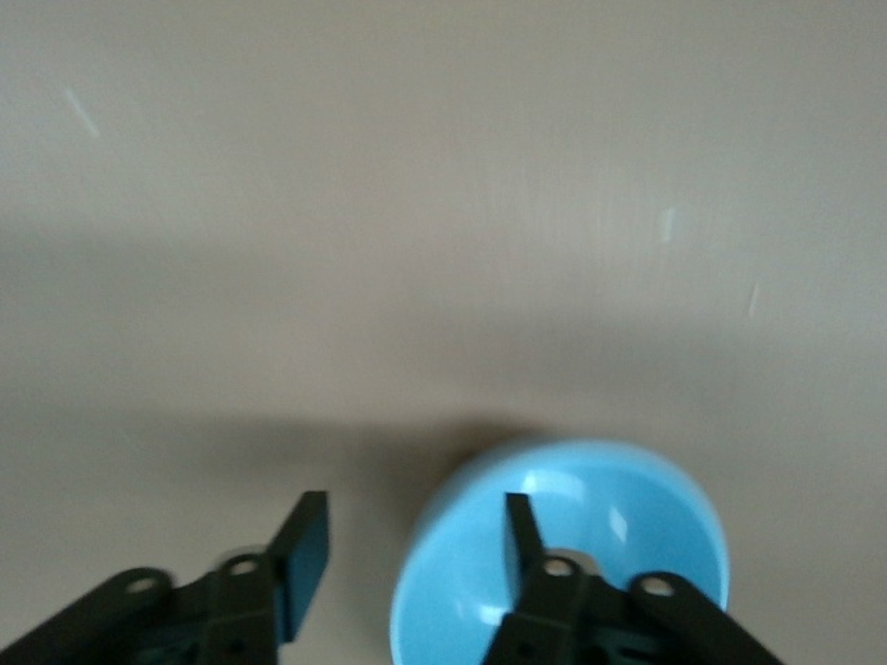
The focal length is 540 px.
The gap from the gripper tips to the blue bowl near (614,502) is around 10.5 cm.
